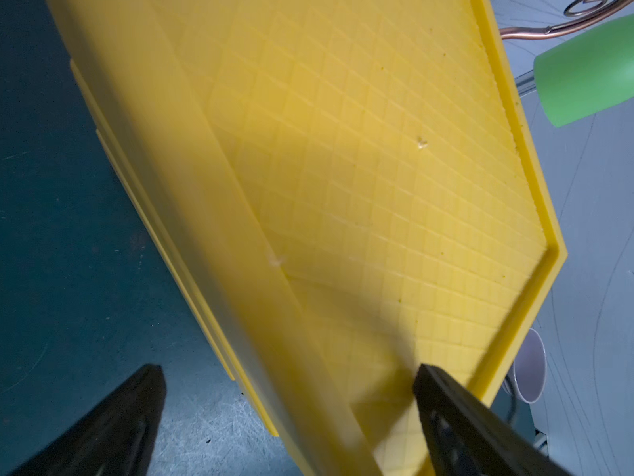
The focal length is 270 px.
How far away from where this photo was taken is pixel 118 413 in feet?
0.222

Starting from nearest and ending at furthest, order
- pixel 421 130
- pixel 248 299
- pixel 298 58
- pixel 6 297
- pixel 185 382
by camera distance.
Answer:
1. pixel 248 299
2. pixel 298 58
3. pixel 421 130
4. pixel 6 297
5. pixel 185 382

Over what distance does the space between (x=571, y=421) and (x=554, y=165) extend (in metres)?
0.497

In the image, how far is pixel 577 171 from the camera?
1.890 ft

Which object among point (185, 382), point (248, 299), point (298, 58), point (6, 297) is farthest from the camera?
point (185, 382)

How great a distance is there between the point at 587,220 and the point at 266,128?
729 millimetres

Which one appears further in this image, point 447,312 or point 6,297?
point 6,297

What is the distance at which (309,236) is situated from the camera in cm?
8.0

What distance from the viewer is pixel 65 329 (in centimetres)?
19.8

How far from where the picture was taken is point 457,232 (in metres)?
0.122

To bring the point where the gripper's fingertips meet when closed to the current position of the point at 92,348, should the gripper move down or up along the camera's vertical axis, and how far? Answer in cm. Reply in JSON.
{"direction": "down", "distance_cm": 3.9}

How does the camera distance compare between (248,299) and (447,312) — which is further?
(447,312)

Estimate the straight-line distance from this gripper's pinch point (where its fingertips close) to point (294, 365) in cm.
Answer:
3.6

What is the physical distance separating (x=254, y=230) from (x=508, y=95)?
0.161 meters

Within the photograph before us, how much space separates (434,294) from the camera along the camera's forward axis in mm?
111

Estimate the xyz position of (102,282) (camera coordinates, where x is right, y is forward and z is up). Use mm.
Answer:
(-185, 213, -36)

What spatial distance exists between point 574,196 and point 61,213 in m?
0.817

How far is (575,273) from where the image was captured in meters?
0.589

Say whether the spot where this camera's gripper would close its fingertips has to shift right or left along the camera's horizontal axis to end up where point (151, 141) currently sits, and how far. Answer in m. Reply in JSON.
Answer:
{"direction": "left", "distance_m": 0.025}

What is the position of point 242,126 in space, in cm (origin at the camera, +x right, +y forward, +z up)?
(-2.0, 6.9, 2.8)

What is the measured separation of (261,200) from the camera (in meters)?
0.071

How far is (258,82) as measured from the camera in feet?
0.237

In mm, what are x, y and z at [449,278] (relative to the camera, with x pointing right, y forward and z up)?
(54, 117, -16)

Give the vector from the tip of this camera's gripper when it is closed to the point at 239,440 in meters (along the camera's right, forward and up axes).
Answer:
(-0.071, 0.175, -0.146)

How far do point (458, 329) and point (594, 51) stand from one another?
0.326 meters

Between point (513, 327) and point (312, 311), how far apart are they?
0.366ft
